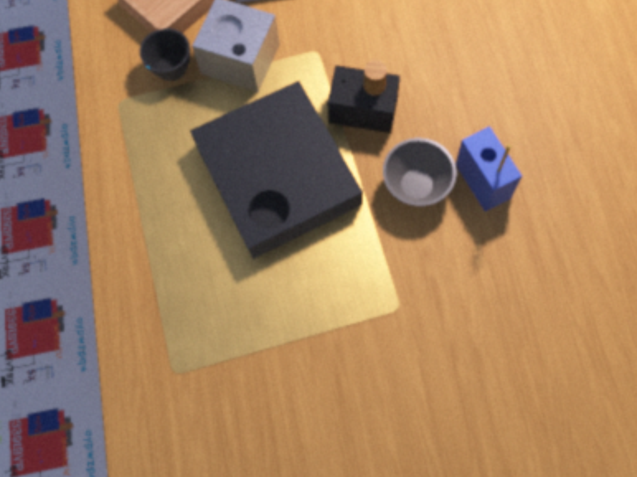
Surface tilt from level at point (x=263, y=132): 0°
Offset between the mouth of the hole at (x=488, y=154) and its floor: 0.7 inches
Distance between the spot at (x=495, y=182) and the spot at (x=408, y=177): 4.9 inches
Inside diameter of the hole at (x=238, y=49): 0.7 inches
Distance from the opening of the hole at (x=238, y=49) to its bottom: 0.9 inches
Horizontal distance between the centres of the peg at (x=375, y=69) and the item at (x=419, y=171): 4.8 inches
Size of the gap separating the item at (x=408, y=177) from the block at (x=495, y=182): 0.5 inches
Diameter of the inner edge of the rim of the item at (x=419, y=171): 3.2 inches
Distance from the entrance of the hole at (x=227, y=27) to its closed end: 0.4 inches
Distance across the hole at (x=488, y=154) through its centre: 0.8 inches
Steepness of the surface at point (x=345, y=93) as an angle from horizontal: 0°
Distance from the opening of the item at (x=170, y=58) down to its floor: 1.6 inches
